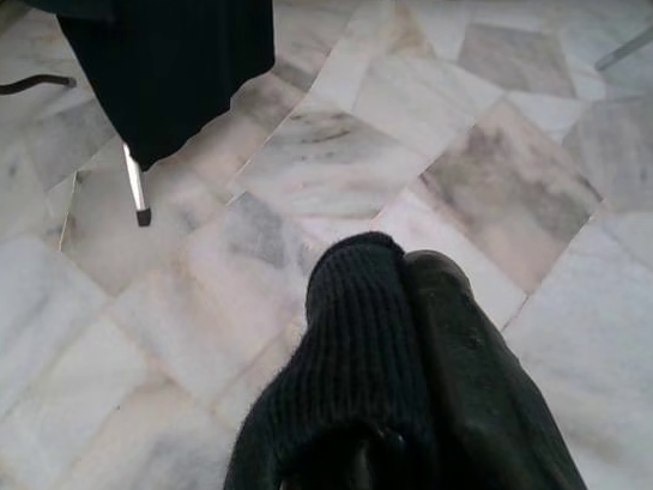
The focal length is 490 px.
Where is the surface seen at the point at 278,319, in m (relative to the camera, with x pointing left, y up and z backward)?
(0.083, -0.128, -0.833)

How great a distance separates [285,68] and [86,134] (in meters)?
0.499

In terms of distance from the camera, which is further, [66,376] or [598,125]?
[598,125]

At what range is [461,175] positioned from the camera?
39.69 inches

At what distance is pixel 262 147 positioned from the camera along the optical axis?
3.444 ft

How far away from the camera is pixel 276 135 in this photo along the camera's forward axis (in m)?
1.070

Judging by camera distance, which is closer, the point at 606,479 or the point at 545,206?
the point at 606,479

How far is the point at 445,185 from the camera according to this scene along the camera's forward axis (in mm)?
994

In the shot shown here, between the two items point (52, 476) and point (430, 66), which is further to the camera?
point (430, 66)

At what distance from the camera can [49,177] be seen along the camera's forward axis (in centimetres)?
100.1

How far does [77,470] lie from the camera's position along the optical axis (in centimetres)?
71.5

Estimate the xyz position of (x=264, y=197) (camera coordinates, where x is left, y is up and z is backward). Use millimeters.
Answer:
(127, 98, -975)

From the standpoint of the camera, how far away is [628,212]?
95.8cm

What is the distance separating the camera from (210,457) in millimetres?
723

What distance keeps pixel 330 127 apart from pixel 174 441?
2.332ft

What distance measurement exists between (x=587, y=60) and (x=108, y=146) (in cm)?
117.8

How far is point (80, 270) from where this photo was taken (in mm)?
885

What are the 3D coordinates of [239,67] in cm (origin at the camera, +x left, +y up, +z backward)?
(17.4, 35.2, -94.6)

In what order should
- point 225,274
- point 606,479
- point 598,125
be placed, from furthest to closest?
1. point 598,125
2. point 225,274
3. point 606,479

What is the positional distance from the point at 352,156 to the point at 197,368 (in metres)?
0.539

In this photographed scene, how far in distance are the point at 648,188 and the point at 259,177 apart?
79.4cm

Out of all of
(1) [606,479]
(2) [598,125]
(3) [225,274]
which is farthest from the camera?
(2) [598,125]

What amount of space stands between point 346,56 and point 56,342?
3.042 ft
